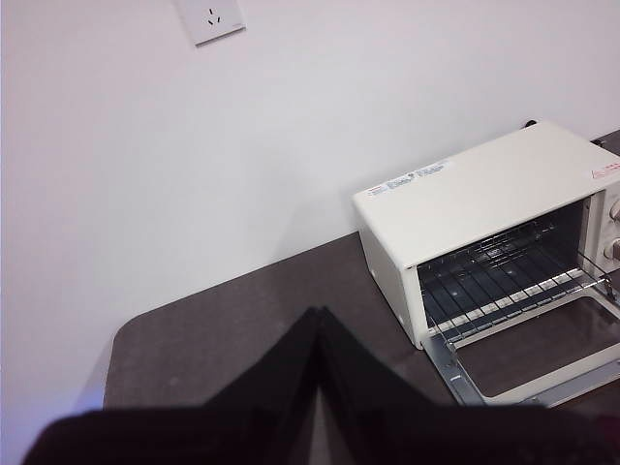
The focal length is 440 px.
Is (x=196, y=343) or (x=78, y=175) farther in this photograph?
(x=196, y=343)

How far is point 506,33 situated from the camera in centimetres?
83.9

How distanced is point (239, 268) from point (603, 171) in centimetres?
69.1

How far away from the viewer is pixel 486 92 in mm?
893

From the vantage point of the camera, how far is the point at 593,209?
1.973 ft

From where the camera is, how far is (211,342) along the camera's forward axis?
2.756 ft

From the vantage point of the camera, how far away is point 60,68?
0.698 m

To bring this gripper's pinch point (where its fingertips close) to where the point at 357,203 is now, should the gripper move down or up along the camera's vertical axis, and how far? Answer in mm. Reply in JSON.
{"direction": "up", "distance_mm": 77}

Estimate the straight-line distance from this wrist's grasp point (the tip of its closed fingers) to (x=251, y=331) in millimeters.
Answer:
738

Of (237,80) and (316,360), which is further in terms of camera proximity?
(237,80)

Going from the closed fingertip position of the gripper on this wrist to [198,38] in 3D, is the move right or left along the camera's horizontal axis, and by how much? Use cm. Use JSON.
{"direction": "left", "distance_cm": 19.6}

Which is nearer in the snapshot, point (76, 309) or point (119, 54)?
point (119, 54)

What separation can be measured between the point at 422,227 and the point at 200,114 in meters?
0.443

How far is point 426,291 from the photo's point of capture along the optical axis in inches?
29.24

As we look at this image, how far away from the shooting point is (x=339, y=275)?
0.889 m

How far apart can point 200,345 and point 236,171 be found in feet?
1.118

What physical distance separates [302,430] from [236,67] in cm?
75.2

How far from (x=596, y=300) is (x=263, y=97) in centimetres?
63.6

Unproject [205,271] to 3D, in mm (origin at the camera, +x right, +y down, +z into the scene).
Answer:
(-243, 84, 954)

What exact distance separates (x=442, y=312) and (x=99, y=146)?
2.118 feet

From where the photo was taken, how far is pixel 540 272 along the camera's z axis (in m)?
0.708

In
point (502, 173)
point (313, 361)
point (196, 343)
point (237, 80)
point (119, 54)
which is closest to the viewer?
point (313, 361)

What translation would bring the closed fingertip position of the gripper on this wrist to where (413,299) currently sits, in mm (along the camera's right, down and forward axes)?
(132, 63, 490)

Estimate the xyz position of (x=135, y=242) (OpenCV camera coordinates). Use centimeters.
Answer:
(-36.4, 1.9, 88.0)

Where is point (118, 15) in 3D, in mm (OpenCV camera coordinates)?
(-306, -335, 680)

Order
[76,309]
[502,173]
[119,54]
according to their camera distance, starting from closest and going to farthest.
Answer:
[502,173] < [119,54] < [76,309]

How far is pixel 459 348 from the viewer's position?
2.203ft
